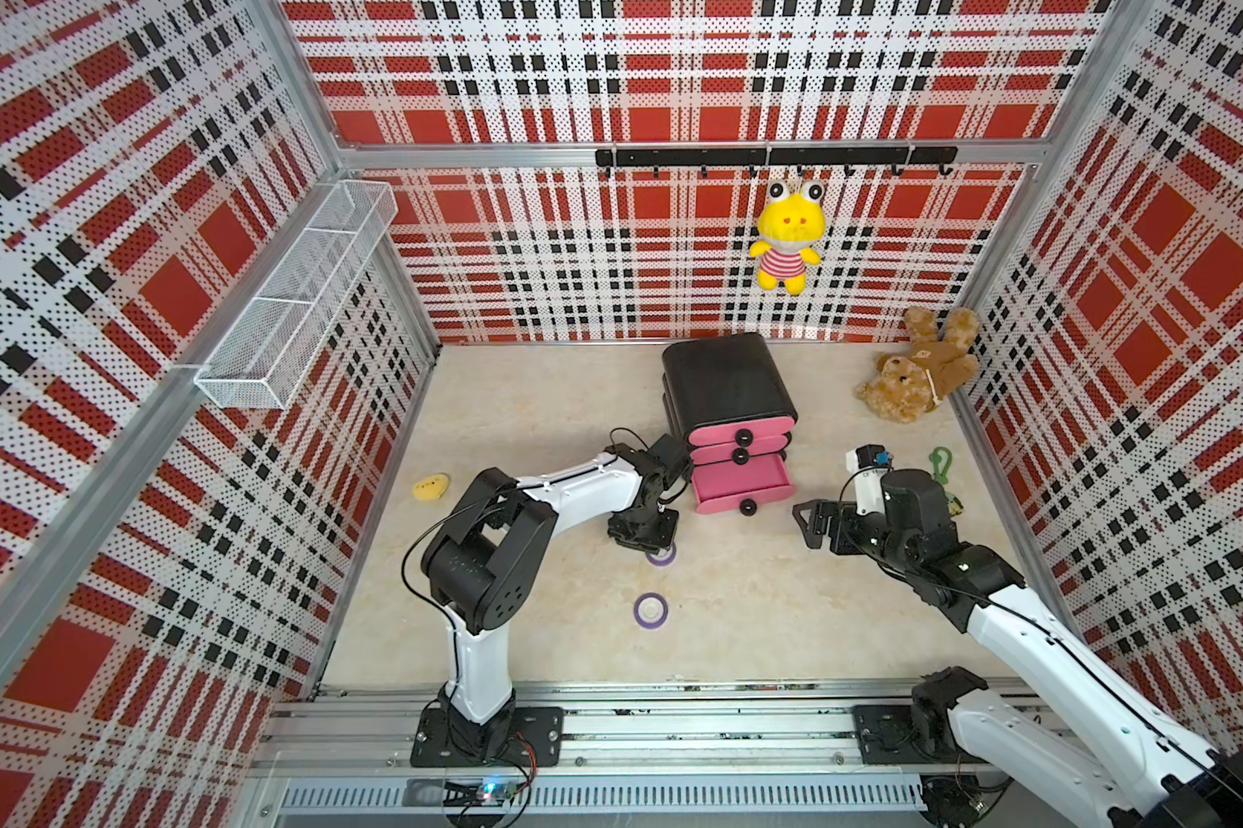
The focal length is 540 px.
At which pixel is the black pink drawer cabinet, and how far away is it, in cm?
(731, 407), 92.4 cm
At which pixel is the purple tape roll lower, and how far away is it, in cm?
(651, 609), 86.6 cm
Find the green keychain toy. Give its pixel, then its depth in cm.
(941, 457), 104.6 cm
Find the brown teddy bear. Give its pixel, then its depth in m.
(902, 387), 1.044 m
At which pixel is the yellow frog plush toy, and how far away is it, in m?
(790, 226), 0.937 m
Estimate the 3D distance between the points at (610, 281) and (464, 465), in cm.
48.4
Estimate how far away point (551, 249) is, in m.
1.10
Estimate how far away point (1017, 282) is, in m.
1.04
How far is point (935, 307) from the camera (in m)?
1.20
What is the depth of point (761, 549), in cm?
93.6
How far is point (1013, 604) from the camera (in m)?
0.53
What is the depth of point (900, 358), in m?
1.07
